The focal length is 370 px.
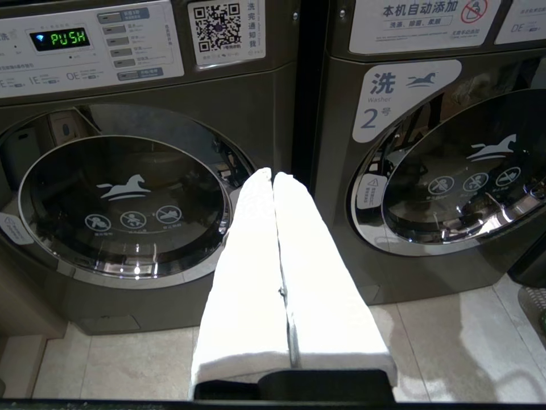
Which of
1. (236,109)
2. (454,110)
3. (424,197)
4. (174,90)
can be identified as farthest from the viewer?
(424,197)

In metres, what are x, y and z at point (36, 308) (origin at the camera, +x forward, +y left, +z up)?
(0.993, 0.667, -0.292)

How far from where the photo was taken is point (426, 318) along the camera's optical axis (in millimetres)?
1217

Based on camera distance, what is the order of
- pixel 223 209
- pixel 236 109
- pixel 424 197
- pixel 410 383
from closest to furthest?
pixel 236 109 < pixel 223 209 < pixel 424 197 < pixel 410 383

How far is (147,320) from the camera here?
1098 mm

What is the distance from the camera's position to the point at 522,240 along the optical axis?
3.493ft

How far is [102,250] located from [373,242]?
637mm

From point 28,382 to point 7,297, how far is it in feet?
0.988

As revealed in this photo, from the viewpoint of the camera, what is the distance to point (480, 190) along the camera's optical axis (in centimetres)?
86.1

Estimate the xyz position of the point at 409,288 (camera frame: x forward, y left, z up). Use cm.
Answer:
(117.0, -41.2, -25.4)

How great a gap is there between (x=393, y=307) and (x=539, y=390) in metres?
0.416

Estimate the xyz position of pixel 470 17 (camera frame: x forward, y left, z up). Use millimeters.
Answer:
(537, -268, 255)

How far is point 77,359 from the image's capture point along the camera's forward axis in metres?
1.112

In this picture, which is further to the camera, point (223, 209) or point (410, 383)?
point (410, 383)

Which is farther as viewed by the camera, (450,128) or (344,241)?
(344,241)

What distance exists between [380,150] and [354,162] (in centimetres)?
5.0

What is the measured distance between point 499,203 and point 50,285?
3.620ft

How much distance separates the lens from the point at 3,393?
0.985 meters

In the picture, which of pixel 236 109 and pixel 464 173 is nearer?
pixel 236 109

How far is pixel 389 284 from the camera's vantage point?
44.49 inches

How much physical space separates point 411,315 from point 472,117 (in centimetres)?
73.1

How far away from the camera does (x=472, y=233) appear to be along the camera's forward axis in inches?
37.99

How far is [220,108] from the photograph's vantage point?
1.938ft
